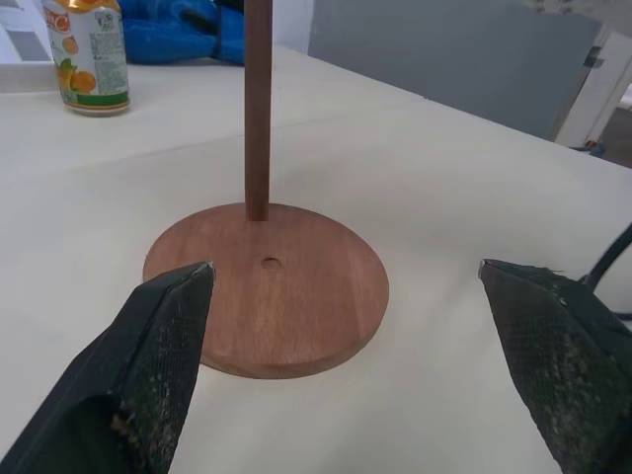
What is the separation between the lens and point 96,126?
376 millimetres

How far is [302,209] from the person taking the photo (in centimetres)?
28.2

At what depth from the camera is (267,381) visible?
176 mm

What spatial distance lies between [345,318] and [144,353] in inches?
5.82

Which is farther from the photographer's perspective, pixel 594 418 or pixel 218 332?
pixel 218 332

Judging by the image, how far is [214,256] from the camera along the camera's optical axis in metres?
0.222

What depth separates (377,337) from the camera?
0.209m

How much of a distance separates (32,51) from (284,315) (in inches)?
17.50

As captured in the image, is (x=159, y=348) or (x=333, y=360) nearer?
(x=159, y=348)

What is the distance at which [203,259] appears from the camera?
21.9cm

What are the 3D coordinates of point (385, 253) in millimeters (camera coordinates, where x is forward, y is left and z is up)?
(276, -47, -11)

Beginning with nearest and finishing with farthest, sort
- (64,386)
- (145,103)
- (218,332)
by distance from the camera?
1. (64,386)
2. (218,332)
3. (145,103)

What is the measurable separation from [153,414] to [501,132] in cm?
64.4

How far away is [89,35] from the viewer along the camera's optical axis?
0.362 metres

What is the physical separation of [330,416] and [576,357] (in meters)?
0.121

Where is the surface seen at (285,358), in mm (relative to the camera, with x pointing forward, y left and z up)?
(176, 14, -54)

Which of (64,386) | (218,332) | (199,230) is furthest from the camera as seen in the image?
(199,230)

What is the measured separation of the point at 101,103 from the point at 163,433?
1.364 feet

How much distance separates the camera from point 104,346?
62 mm

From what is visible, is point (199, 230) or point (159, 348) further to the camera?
point (199, 230)

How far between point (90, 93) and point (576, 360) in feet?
1.479

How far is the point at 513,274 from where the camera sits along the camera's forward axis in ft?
0.283

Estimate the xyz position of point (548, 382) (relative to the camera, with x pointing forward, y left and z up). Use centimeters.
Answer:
(7.3, -4.3, -2.7)
